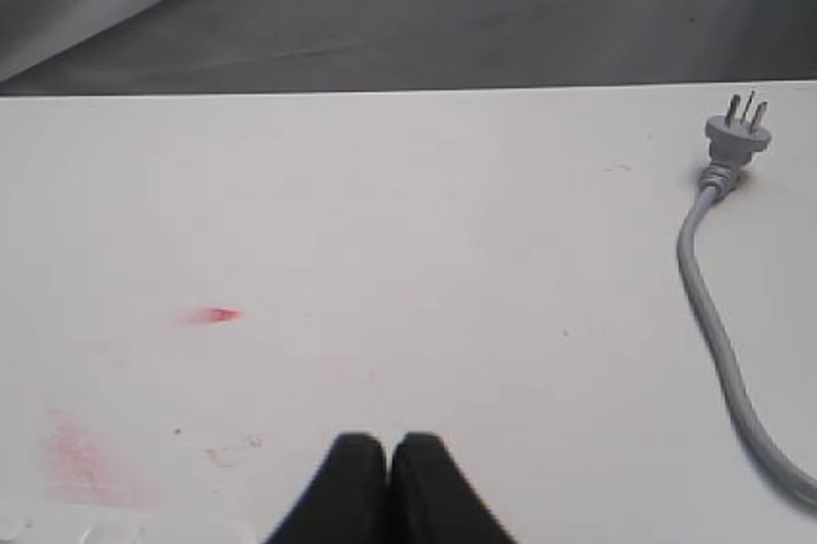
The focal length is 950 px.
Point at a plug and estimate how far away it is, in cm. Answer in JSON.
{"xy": [737, 137], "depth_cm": 50.7}
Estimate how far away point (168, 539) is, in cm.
32.3
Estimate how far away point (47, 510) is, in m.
0.34
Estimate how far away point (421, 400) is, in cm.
39.9
